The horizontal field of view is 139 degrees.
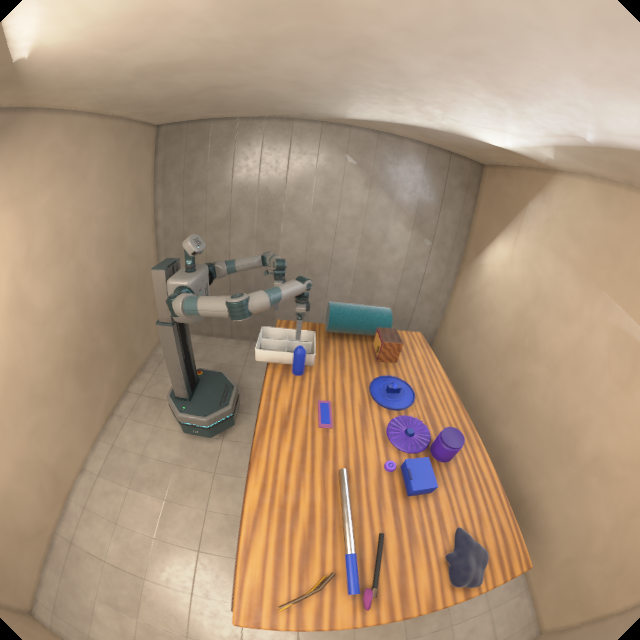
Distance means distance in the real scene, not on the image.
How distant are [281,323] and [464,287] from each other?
6.226ft

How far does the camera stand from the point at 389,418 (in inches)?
50.28

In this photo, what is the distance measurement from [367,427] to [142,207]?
257.6 centimetres

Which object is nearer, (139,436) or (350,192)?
(139,436)

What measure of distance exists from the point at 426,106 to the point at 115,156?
220.7 centimetres

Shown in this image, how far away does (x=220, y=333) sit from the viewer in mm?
2892

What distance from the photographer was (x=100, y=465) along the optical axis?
1.269 meters

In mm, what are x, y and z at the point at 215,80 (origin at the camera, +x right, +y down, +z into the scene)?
(-559, -1281, 913)

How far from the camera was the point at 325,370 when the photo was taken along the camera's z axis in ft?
5.120

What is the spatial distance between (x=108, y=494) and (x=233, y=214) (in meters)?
2.553

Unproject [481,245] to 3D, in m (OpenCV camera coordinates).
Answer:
(1.569, -0.724, 2.157)

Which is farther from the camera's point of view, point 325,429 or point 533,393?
point 533,393

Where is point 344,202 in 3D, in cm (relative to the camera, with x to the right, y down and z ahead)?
(22.3, -106.8, 222.5)

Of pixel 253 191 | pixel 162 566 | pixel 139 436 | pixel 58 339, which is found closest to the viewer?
pixel 162 566

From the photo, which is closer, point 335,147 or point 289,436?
point 289,436

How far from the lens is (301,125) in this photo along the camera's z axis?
6.072ft

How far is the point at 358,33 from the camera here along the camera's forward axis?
18.99 inches

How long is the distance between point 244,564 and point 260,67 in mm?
2012

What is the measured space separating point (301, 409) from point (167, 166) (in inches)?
96.59

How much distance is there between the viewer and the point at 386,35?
1.527ft

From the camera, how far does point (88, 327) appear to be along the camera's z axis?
1.428 m

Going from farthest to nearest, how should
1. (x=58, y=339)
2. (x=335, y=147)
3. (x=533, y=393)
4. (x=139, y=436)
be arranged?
(x=335, y=147)
(x=139, y=436)
(x=533, y=393)
(x=58, y=339)

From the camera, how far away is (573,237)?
108.1 cm
